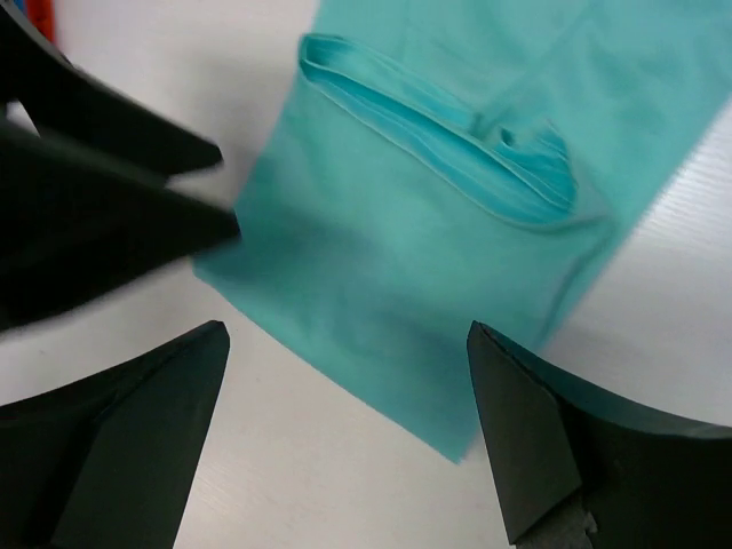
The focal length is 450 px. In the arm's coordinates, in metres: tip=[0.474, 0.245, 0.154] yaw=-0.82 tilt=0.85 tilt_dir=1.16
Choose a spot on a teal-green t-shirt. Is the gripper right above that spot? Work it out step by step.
Teal-green t-shirt: pixel (423, 263)
Spot straight below the gripper: (449, 284)
Offset right in the image: about -0.016 m
Offset up in the image: about 0.012 m
Image right, in the arm's axes = (cos(yaw), sin(yaw)) = (cos(-0.82), sin(-0.82)) = (0.682, -0.731)
Image up, in the arm's axes = (-sin(yaw), cos(yaw)) = (0.731, 0.682)
Move = offset right * image right + offset up * image up = -0.016 * (0.682, -0.731) + 0.012 * (0.731, 0.682) = (-0.002, 0.020) m
New position = tip + move = (0.474, 0.245) + (-0.002, 0.020) = (0.472, 0.265) m
Distance to move = sqrt((-0.002)^2 + 0.020^2) = 0.02010 m
Lined up (within 0.02 m)? 0.02010 >= 0.02, so no
